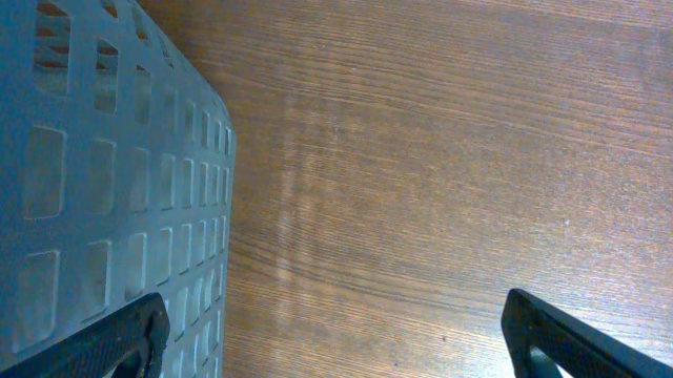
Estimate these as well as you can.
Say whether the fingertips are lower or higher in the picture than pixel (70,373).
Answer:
higher
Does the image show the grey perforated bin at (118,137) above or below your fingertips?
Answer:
above
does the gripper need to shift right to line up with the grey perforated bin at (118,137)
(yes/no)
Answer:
no
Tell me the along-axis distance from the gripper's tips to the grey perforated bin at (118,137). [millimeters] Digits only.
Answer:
55
